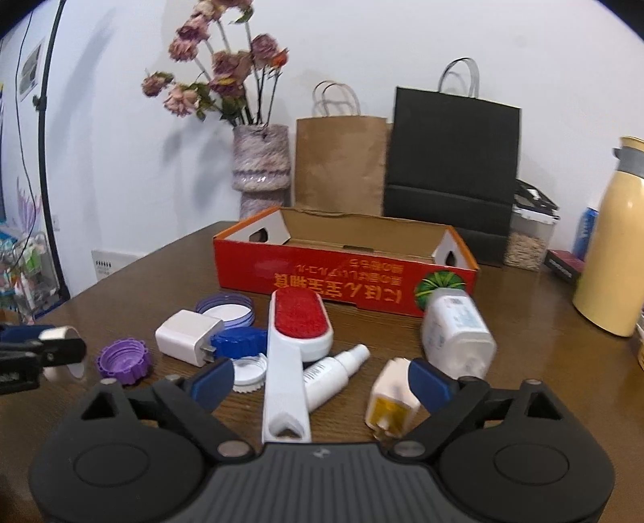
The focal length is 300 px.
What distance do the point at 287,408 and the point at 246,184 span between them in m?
0.529

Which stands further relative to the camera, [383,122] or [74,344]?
[383,122]

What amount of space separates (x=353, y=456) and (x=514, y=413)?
1.83 inches

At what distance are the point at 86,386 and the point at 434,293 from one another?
34.2 centimetres

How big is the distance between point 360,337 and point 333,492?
26.5cm

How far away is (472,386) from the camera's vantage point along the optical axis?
0.267 feet

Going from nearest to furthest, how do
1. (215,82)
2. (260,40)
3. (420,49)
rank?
(260,40)
(215,82)
(420,49)

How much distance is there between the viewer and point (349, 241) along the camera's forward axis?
0.552m

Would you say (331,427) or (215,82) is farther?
(215,82)

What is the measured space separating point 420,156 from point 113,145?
0.999m

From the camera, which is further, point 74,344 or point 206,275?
point 206,275

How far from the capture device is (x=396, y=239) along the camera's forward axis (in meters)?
0.526

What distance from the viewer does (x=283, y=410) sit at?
158 millimetres

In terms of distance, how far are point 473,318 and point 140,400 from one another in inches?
8.99

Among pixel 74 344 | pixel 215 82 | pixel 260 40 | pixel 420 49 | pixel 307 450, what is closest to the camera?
pixel 307 450

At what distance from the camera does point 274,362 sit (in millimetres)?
203

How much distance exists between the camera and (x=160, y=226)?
0.855 m

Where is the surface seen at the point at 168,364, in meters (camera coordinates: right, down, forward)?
(-0.145, 0.069, 0.248)

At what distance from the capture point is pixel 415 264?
12.25 inches

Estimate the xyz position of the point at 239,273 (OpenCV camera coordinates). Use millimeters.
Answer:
(-108, -22, 375)

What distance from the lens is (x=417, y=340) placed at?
0.302 meters

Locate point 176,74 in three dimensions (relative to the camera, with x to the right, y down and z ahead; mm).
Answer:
(-426, -628, 618)

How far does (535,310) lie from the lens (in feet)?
1.197
